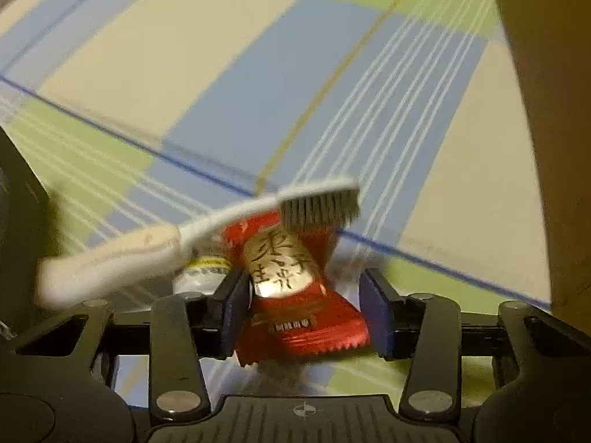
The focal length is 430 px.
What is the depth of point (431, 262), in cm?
18.8
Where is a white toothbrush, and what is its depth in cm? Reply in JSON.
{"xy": [140, 255], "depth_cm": 15.9}
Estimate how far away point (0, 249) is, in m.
0.160
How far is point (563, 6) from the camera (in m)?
0.165
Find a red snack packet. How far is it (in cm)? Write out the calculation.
Position in the image: (297, 315)
Opposite edges: (284, 228), (304, 355)
Size in the image = sqrt((304 - 284)^2 + (355 - 228)^2) = 129 px
Real size ≈ 4.6 cm
Distance = focal length * real size / size in the image = 430 * 4.6 / 129 = 15.3 cm
